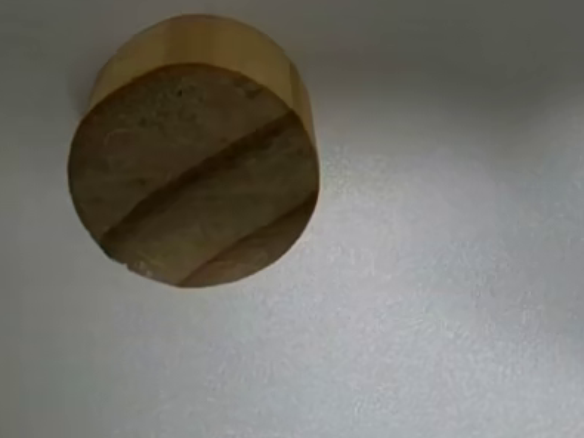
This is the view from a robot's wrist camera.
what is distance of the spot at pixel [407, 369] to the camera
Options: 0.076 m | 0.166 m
0.166 m

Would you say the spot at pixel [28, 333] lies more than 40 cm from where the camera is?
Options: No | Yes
No

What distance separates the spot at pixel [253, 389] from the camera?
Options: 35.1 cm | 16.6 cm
16.6 cm

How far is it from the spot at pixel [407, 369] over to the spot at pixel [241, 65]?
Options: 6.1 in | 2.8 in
2.8 in

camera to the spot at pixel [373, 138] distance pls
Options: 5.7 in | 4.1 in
5.7 in

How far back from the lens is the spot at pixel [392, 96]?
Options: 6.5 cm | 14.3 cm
14.3 cm

